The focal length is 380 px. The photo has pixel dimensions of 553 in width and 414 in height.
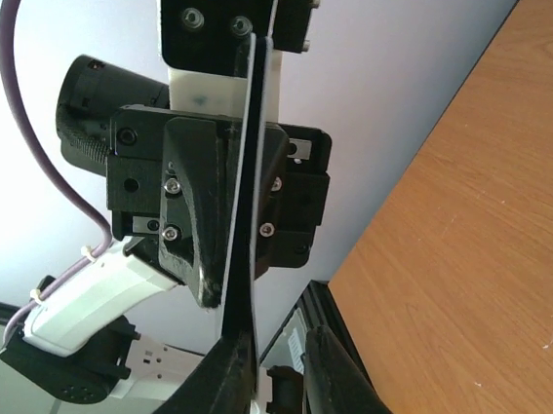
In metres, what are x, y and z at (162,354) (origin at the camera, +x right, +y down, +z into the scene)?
(-0.139, 0.180, 0.464)

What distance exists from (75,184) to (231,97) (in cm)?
59.2

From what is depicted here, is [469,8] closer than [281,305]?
Yes

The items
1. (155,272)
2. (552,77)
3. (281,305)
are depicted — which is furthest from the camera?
(281,305)

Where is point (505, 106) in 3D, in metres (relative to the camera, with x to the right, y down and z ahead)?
(0.312, -0.137, 0.515)

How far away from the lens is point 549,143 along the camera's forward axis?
435 mm

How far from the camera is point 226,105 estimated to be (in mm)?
167

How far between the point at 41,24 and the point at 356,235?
0.65 meters

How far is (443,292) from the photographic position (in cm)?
49.3

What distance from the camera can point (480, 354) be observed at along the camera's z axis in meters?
0.41

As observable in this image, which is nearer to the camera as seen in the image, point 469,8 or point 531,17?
point 531,17

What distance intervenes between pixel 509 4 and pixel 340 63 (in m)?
0.30

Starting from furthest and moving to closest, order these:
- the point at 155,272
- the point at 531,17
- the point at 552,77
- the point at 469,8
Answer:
the point at 469,8, the point at 531,17, the point at 552,77, the point at 155,272

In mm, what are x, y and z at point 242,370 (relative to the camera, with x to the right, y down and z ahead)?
(-7, 32, 75)

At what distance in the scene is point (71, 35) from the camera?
558 millimetres

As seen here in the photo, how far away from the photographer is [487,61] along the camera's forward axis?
0.58 meters

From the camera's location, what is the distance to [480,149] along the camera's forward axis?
52.7 cm

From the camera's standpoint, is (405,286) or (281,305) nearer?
(405,286)

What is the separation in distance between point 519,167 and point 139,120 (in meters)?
0.47

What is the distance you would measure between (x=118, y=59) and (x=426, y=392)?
63.1 cm

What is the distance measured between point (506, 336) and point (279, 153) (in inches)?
14.95

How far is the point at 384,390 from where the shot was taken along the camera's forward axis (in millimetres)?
519

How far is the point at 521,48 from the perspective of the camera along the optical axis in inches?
20.80
